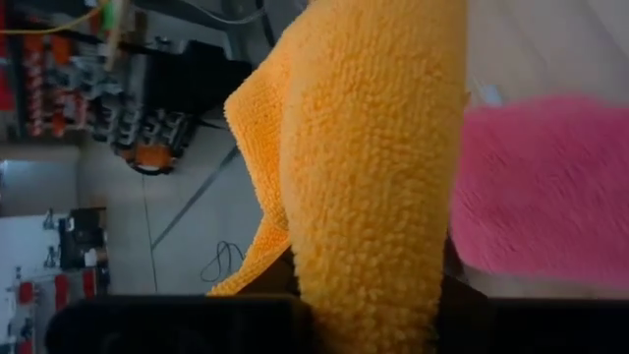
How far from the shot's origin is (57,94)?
7.226 feet

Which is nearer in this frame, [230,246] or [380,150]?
[380,150]

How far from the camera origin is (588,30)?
165mm

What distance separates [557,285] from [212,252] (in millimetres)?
2708

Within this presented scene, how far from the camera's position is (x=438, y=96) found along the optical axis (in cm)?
6.7

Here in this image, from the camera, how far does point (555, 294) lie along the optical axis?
175mm

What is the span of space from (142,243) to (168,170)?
1227 mm

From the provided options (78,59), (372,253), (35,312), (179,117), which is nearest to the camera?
(372,253)

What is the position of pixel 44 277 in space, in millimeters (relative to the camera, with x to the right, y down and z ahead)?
(-3460, 1246, 4001)

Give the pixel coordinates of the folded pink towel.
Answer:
(537,187)

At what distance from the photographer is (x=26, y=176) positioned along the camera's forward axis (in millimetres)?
4055

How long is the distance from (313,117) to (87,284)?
17.643ft

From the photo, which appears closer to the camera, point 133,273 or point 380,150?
point 380,150

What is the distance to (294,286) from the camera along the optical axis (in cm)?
6.1

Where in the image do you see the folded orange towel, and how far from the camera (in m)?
(366, 245), 0.060 m

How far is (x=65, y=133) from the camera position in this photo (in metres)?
2.61

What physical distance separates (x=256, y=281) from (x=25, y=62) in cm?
272.4

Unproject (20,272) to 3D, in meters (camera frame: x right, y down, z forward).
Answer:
(-3.654, 1.146, 3.880)

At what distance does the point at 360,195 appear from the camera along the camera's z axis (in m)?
0.06
